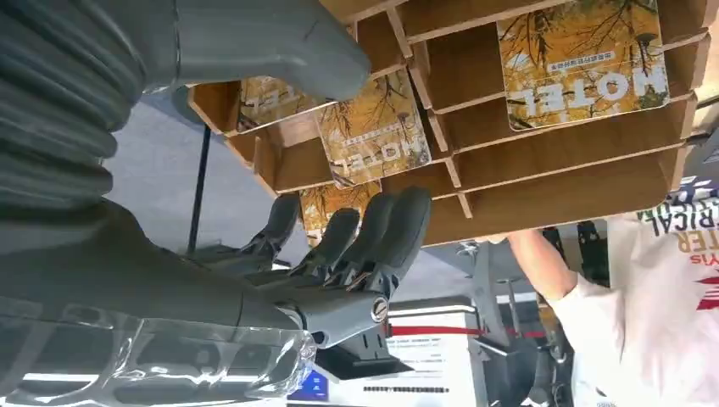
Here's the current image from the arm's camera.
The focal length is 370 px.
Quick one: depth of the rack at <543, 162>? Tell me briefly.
18.0 cm, roughly.
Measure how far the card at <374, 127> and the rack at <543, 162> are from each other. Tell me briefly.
Straight line: 8.5 cm.
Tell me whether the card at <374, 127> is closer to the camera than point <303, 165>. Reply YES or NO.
YES
